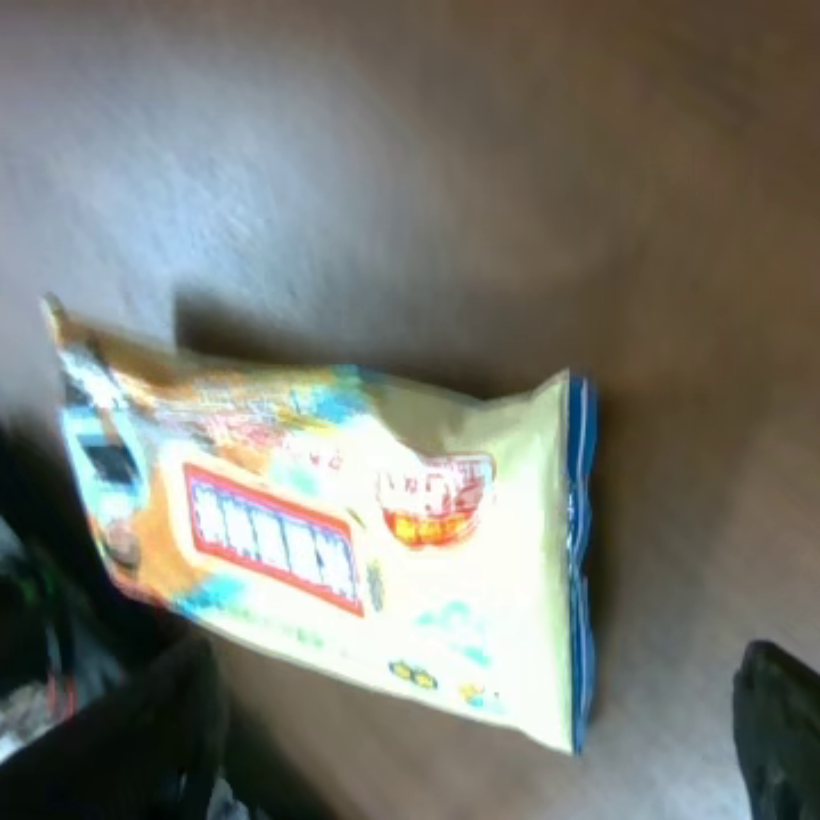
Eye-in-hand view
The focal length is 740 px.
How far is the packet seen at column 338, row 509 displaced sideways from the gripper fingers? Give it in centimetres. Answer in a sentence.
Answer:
The horizontal offset in the image from the tool tip to the packet seen at column 338, row 509 is 4.7 centimetres left.
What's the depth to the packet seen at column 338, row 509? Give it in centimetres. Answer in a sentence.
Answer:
The packet seen at column 338, row 509 has a depth from the camera of 24.7 centimetres.
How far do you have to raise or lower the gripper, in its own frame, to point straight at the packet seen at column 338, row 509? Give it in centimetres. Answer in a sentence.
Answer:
The up/down move of the end effector in its own frame that lines it up with the packet seen at column 338, row 509 is 6.2 centimetres down.
